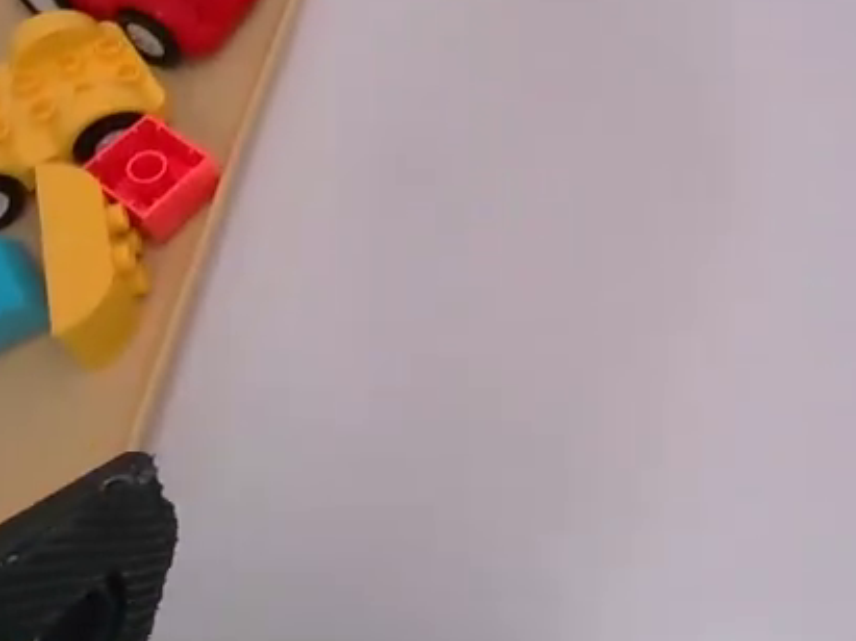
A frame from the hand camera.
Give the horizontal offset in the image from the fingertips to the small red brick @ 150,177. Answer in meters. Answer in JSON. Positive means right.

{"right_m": -0.132}

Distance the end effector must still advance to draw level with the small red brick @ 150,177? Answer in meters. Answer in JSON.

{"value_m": 0.194}

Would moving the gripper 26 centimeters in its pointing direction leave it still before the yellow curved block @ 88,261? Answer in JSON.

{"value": false}

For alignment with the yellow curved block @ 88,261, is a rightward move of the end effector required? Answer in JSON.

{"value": false}

